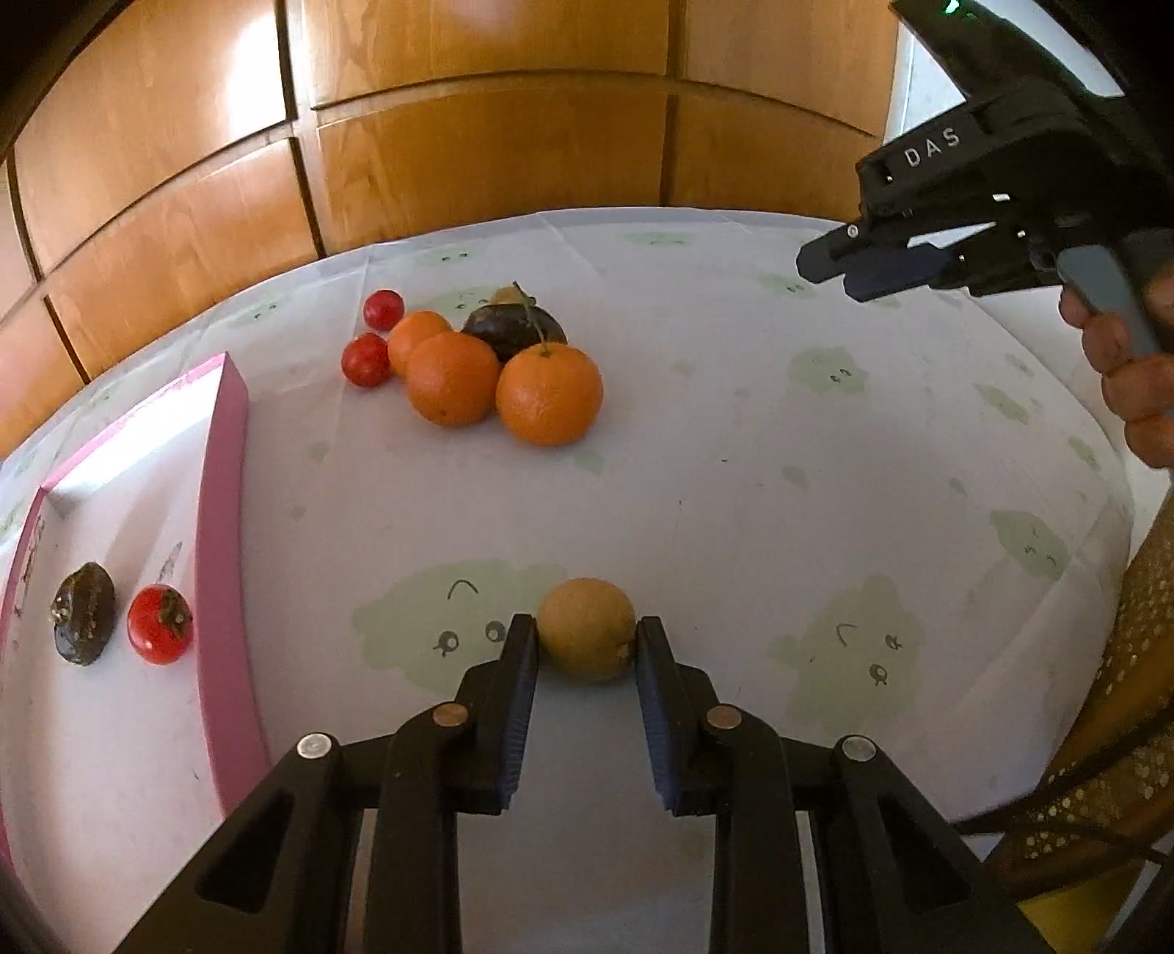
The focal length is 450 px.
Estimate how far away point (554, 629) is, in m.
0.107
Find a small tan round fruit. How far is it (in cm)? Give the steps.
Position in the image: (585, 617)
Edge pixels: (586, 578), (586, 679)
Span in pixels = 679 - 578 = 101 px
Physical span ≈ 2.6 cm
Depth = focal length · physical span / span in pixels = 450 · 2.6 / 101 = 11.6 cm
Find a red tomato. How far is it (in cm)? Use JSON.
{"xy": [365, 359], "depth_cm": 19.0}
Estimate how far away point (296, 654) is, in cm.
11.7
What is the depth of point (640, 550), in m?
0.147
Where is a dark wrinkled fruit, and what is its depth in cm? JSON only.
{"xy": [503, 326], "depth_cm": 17.5}
